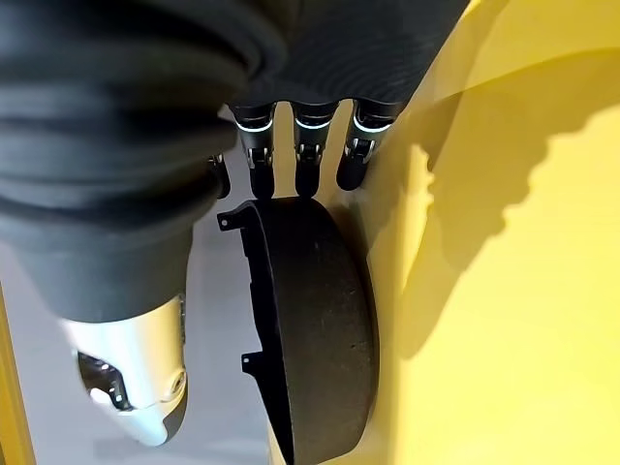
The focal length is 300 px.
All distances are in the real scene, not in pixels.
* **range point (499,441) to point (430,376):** 32 mm
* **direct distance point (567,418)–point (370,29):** 136 mm
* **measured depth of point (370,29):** 63 mm
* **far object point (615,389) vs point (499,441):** point (499,441)
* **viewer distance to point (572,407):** 103 mm
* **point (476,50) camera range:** 114 mm
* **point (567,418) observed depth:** 104 mm
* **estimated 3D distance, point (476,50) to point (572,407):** 131 mm
